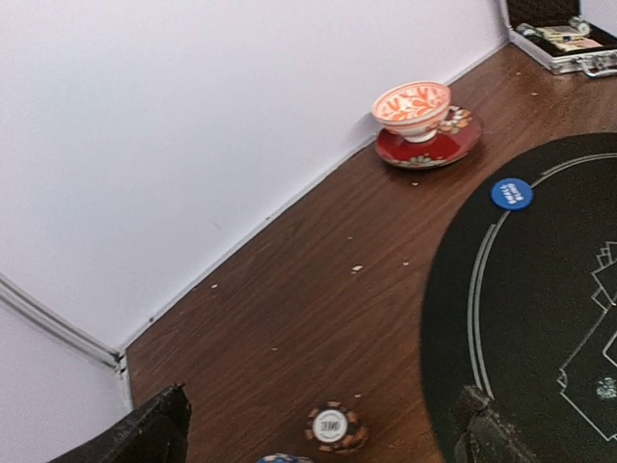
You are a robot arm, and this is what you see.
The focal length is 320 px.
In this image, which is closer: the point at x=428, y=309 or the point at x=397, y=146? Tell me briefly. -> The point at x=428, y=309 is closest.
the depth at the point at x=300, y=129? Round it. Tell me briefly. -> Close to 47 centimeters.
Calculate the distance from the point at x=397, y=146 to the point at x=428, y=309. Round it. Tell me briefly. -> Close to 26 centimeters.
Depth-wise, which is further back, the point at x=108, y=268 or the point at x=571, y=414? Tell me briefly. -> The point at x=108, y=268 lies farther out.
